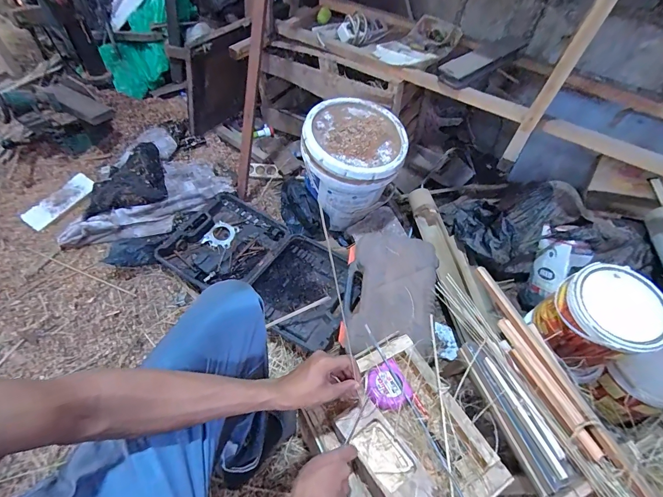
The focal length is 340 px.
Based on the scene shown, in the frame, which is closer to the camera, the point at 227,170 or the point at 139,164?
the point at 139,164

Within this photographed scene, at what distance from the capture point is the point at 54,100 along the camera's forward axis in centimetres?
112.0

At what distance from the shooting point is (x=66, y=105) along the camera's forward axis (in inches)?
44.13

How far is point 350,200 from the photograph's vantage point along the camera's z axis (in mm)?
1033

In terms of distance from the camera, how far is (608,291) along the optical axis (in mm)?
685

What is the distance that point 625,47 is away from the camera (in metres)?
1.105

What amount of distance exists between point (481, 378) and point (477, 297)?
0.408m

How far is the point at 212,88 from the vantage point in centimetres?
122.7

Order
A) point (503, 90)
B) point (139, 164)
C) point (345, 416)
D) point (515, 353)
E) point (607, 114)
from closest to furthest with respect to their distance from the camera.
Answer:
point (345, 416) < point (515, 353) < point (139, 164) < point (607, 114) < point (503, 90)

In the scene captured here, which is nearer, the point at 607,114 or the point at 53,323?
the point at 53,323

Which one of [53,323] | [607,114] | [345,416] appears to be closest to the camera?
[345,416]

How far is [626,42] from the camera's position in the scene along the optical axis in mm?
1097

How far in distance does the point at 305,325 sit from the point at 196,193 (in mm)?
568

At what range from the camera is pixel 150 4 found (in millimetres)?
1439

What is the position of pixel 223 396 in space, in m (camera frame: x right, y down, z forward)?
(-0.133, 0.182, 0.415)

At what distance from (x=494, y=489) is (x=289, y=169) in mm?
1099

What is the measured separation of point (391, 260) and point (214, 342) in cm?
54.8

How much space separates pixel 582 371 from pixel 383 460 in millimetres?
567

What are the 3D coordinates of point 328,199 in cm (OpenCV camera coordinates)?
(-0.8, -15.2, 103.5)

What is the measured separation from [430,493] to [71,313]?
968 mm

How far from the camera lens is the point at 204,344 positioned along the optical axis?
0.475 metres

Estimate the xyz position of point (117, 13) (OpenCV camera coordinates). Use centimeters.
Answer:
(-100.1, -110.4, 157.5)

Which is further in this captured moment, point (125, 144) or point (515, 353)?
point (125, 144)
